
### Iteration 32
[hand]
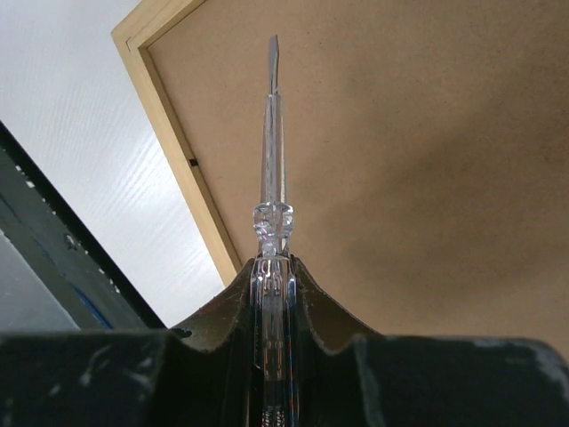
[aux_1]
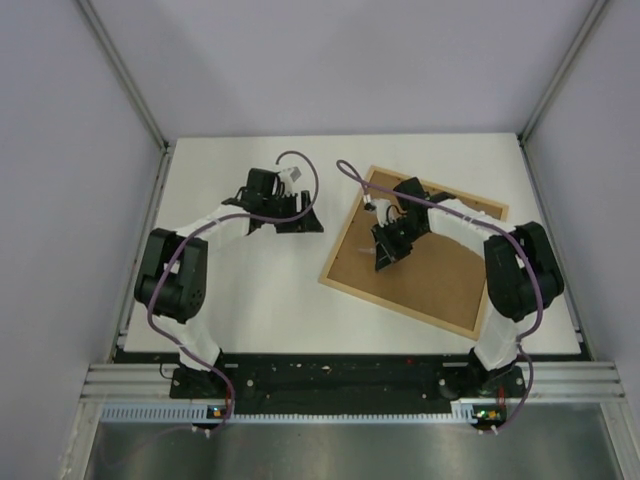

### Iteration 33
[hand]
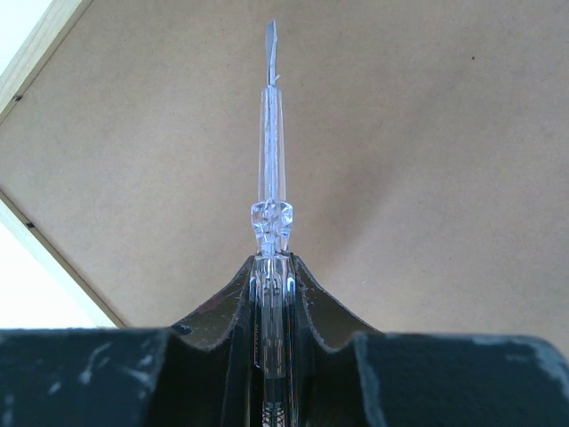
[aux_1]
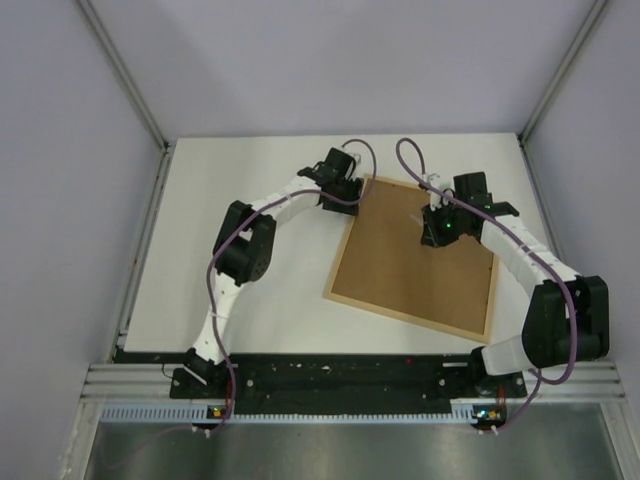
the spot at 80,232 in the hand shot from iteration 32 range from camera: 32.0 cm
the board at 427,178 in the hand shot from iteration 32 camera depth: 14.6 cm
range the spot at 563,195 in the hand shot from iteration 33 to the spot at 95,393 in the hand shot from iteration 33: 25.4 cm
